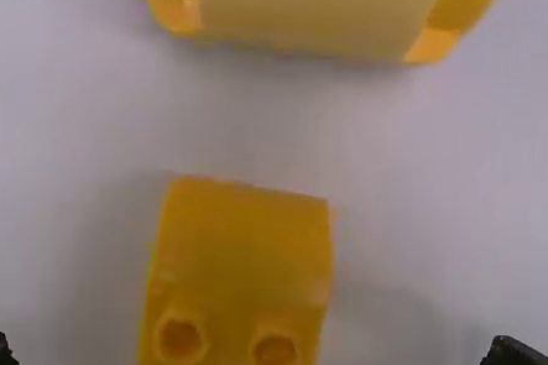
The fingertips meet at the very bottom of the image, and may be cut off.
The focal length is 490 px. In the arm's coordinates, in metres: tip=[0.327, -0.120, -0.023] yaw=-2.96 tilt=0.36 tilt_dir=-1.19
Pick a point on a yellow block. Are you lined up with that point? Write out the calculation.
Yellow block: at (231, 281)
Spot straight below the gripper: (246, 361)
Error right in the image ≈ -0.001 m
Error up in the image ≈ 0.020 m
Image right, in the arm's axes = (cos(yaw), sin(yaw)) = (cos(-2.96), sin(-2.96)) = (-0.984, -0.181)
Image up, in the arm's axes = (-sin(yaw), cos(yaw)) = (0.181, -0.984)
Move = error right × image right + error up × image up = -0.001 × (-0.984, -0.181) + 0.020 × (0.181, -0.984) = (0.005, -0.019) m
Goal = tip + move = (0.327, -0.120) + (0.005, -0.019) = (0.332, -0.139) m
Distance to move = √(0.005² + (-0.019)²) = 0.01965 m
Lined up (within 0.02 m)? 0.01965 < 0.02, so yes
